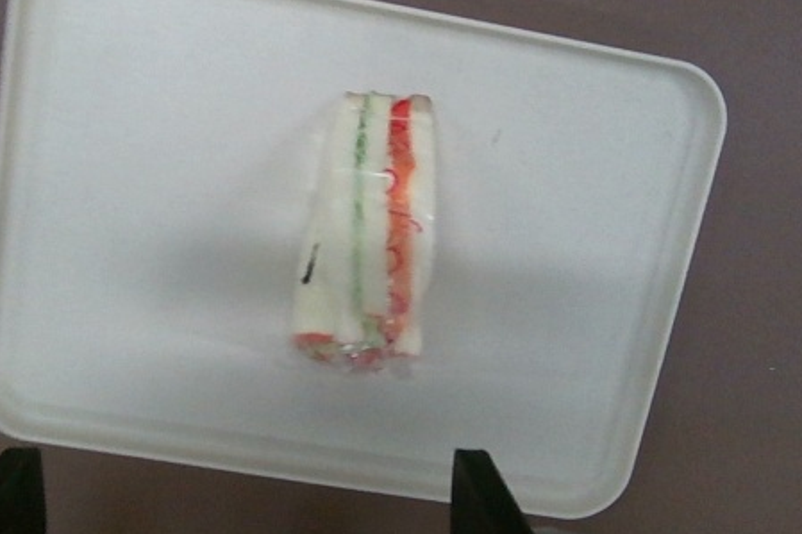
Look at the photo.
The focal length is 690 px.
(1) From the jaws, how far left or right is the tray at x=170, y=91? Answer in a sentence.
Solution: Measured sideways from the fingers, the position of the tray at x=170, y=91 is 57 mm left.
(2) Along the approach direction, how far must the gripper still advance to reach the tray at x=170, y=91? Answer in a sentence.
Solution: The tray at x=170, y=91 lies ahead of the gripper tips, along the gripper axis, by 218 mm.
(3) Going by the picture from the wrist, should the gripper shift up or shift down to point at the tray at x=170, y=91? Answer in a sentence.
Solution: Seen from the hand camera, aiming at the tray at x=170, y=91 calls for a shift up.
